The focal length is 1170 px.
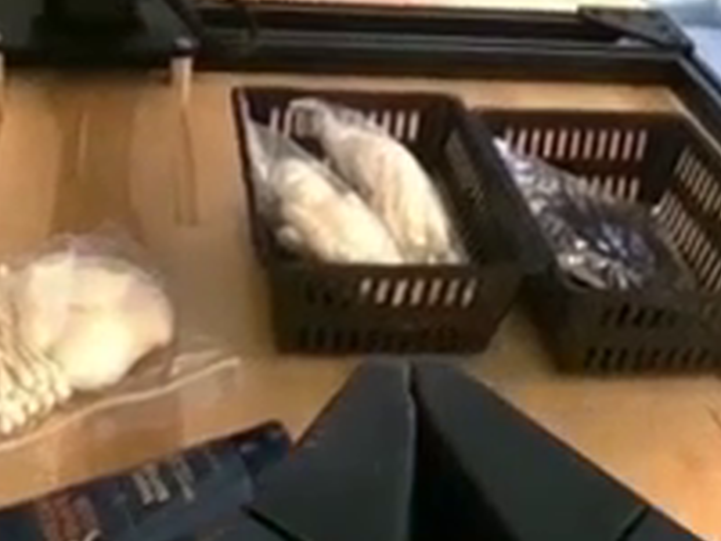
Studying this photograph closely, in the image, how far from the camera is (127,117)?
2.073 ft

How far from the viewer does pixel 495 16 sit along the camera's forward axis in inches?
30.55

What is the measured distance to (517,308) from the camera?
513 millimetres

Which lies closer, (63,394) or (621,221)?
(63,394)

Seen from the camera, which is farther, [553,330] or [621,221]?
[621,221]

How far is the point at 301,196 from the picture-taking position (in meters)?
0.457

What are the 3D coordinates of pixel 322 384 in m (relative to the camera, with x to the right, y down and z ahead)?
(-0.015, 0.044, 0.462)

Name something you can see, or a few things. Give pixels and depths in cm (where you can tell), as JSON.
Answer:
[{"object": "table", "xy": [578, 499], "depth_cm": 7.7}, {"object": "clear crinkly packet", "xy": [55, 322]}, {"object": "black mesh tray", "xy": [383, 221]}]

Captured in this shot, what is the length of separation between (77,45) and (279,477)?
0.617 metres

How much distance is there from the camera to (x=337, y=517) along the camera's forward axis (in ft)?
0.242

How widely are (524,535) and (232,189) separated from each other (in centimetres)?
51.4

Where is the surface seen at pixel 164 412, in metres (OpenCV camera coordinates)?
(-0.073, 0.052, 0.436)

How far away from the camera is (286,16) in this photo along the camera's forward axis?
0.740 meters

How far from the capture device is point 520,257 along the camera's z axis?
464 mm

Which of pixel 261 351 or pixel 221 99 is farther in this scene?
pixel 221 99

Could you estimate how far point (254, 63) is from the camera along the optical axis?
2.282 ft

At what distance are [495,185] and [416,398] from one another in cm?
41.8

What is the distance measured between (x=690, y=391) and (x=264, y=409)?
6.89 inches
